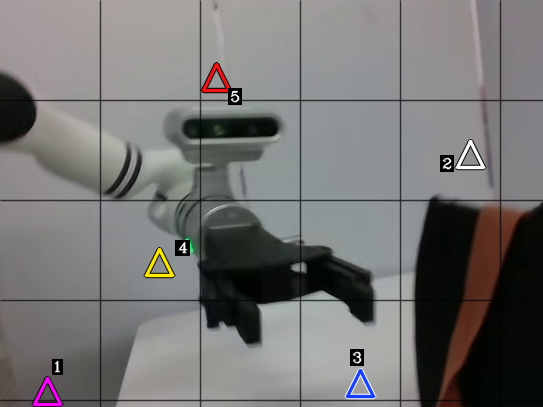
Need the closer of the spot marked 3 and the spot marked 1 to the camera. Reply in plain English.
Between the spot marked 3 and the spot marked 1, the one that comes first in depth is the spot marked 3.

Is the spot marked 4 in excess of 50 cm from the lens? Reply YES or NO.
YES

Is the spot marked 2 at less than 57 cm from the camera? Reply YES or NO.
NO

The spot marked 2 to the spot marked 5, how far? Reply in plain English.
The distance of the spot marked 2 from the spot marked 5 is about 42.0 cm.

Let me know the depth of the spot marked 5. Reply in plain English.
The distance from the camera to the spot marked 5 comes out to 80.3 cm.

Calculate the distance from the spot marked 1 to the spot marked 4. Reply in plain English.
The distance separating the spot marked 1 and the spot marked 4 is roughly 26.0 cm.

